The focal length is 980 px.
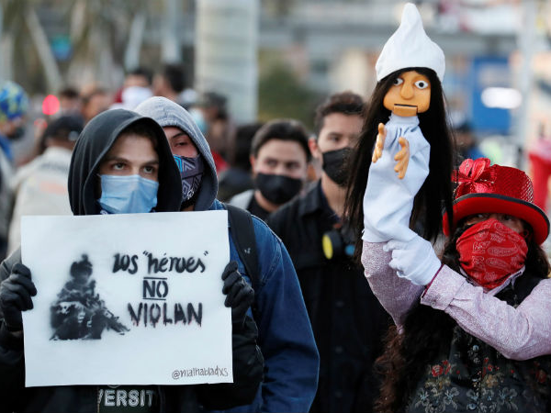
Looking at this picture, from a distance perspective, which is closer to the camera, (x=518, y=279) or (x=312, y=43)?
(x=518, y=279)

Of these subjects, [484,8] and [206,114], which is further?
[484,8]

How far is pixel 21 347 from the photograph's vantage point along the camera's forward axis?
2859 millimetres

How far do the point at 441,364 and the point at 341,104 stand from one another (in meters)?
1.96

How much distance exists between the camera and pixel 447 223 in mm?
3256

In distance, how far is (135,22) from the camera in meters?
33.7

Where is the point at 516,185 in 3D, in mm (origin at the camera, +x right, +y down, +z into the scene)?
(785, -67, 3210)

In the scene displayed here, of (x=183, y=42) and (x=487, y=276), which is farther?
(x=183, y=42)

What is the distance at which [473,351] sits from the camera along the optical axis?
3057mm

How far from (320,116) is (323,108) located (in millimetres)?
39

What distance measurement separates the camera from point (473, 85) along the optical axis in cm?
4629

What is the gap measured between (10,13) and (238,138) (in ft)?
56.6

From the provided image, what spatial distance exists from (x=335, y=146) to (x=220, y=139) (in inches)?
173

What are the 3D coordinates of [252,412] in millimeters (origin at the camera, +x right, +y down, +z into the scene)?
(-72, 634, 3029)

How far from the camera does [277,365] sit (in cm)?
308

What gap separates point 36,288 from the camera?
2.84m

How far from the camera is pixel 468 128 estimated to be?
10625 millimetres

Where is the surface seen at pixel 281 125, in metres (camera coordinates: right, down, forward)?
(0.03, -0.44, 5.38)

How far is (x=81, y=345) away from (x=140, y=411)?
0.26m

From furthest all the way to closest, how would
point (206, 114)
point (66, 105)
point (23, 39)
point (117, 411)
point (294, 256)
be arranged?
point (23, 39), point (66, 105), point (206, 114), point (294, 256), point (117, 411)

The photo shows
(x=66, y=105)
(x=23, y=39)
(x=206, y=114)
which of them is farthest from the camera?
(x=23, y=39)

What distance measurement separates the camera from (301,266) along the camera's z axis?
4.36m

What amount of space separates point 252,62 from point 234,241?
767cm
